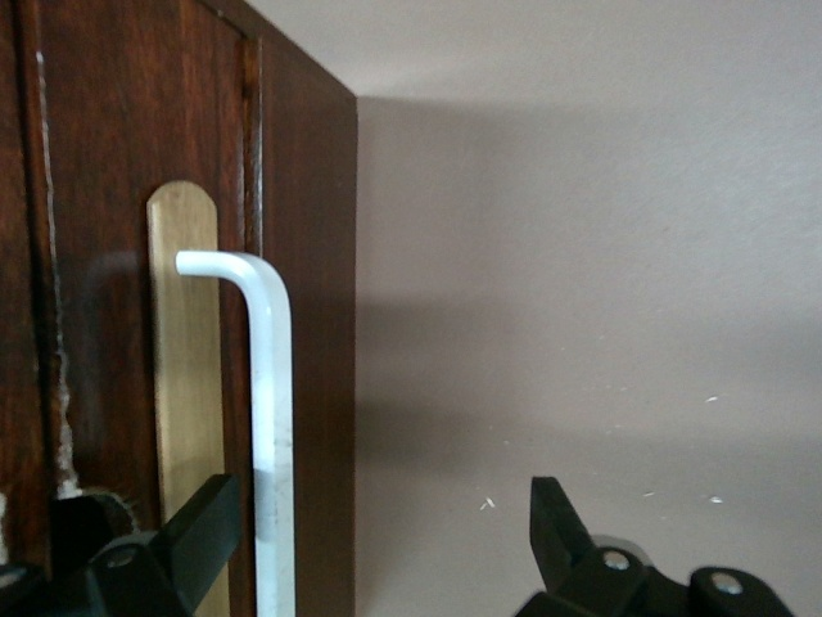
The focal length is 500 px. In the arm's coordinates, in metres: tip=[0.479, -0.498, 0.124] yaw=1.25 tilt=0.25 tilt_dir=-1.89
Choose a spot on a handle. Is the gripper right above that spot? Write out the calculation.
Handle: at (271, 426)
Spot straight below the gripper: (455, 399)
Error right in the image: about -0.026 m
Error up in the image: about 0.031 m, after correcting for the viewing angle (in raw pixels, the point is below the landing spot)
Image right, in the arm's axes = (cos(yaw), sin(yaw)) = (cos(1.25), sin(1.25)) = (0.315, 0.949)
Image up, in the arm's axes = (-sin(yaw), cos(yaw)) = (-0.949, 0.315)
Move = error right * image right + error up * image up = -0.026 * (0.315, 0.949) + 0.031 * (-0.949, 0.315) = (-0.038, -0.015) m
New position = tip + move = (0.479, -0.498) + (-0.038, -0.015) = (0.441, -0.513) m
Length of the move = sqrt((-0.038)^2 + (-0.015)^2) = 0.041 m
Lined up (within 0.02 m)? 0.041 >= 0.02, so no
